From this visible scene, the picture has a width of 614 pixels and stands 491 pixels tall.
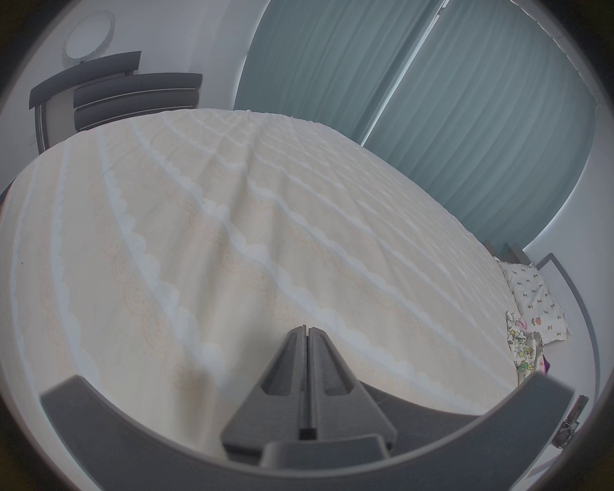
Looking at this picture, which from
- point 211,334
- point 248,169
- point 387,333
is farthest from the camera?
point 248,169

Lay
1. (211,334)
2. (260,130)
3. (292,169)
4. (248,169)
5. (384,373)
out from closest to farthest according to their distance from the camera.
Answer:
(211,334) → (384,373) → (248,169) → (292,169) → (260,130)

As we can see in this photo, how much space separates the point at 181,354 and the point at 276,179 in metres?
0.226

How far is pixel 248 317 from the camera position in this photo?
0.102 meters

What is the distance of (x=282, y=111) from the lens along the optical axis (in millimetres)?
1327

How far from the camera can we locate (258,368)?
85 millimetres

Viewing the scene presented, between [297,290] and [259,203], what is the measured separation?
0.351 feet

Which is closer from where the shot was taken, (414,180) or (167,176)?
(167,176)

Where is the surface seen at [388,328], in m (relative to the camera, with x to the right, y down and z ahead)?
(0.079, 0.079, 0.139)

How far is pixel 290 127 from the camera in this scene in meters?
0.535

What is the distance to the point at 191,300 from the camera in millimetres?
93

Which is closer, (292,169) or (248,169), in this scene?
(248,169)

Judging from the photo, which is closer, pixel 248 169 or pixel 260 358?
pixel 260 358

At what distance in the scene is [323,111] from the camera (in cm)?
118.1

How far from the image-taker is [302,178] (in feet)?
0.877

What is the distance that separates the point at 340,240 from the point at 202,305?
0.507ft

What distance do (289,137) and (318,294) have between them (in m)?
0.458

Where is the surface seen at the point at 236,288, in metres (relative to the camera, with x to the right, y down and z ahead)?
(-0.050, 0.031, 0.112)

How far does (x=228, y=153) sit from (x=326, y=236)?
0.211 m

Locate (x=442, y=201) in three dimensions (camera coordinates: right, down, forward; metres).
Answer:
(1.124, -0.365, 1.100)

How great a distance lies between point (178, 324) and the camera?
80mm

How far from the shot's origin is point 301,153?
0.353 metres

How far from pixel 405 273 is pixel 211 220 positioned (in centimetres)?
24.1
